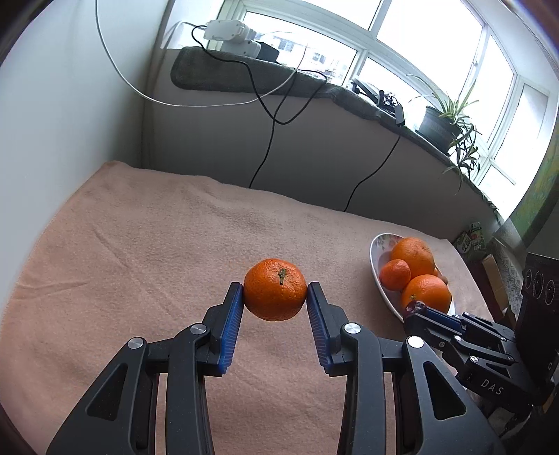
In the frame, the potted plant relative to the mandarin is on the right.
toward the potted plant, the camera-relative depth direction for the mandarin: farther
Toward the potted plant, the mandarin must move in the image in this vertical direction: up.
